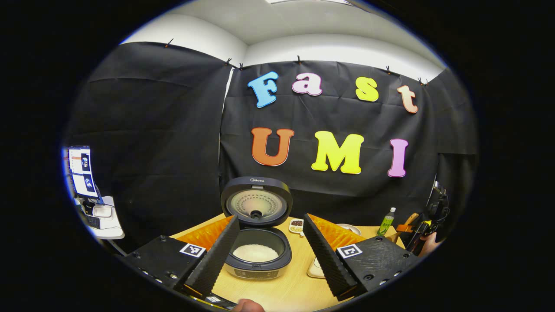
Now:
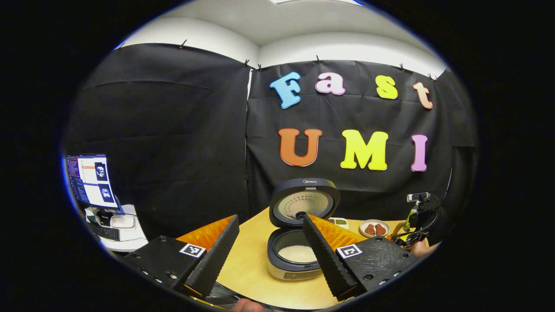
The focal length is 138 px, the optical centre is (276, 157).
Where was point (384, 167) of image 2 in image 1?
[357, 171]
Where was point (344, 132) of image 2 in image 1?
[317, 134]
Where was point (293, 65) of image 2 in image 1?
[273, 64]
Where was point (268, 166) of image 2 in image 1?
[240, 164]
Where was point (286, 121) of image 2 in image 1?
[260, 121]
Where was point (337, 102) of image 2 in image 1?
[313, 103]
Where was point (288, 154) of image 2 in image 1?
[260, 153]
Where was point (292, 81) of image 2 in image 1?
[270, 81]
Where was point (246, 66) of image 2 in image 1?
[228, 65]
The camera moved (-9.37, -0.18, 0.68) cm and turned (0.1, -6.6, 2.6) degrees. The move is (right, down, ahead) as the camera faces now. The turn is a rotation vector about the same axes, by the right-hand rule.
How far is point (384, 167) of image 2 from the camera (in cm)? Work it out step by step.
Same point in image 1: (357, 171)
Lens distortion: too large to triangulate
Depth ≈ 70.8 cm
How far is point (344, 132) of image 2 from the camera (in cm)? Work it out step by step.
Same point in image 1: (317, 134)
Lens distortion: too large to triangulate
Depth ≈ 81.8 cm
